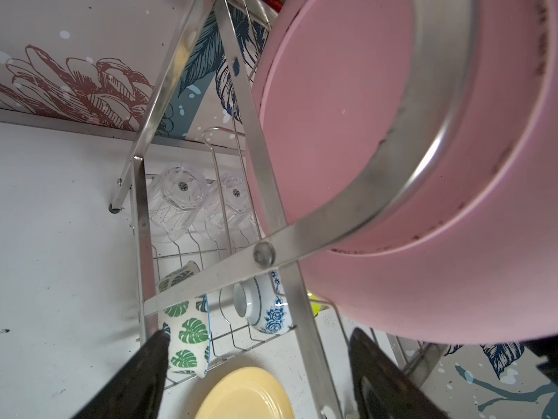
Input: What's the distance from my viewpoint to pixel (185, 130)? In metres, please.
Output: Somewhere near 0.497 m.
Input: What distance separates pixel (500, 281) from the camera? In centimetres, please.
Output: Close to 8.0 cm.
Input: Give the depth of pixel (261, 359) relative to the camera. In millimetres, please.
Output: The camera is 430 mm from pixel (261, 359).
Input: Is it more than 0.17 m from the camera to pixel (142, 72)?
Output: Yes
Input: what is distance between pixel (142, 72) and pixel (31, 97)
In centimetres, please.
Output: I'd say 16.3 cm.
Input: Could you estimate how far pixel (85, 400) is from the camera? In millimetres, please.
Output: I'd estimate 257 mm.
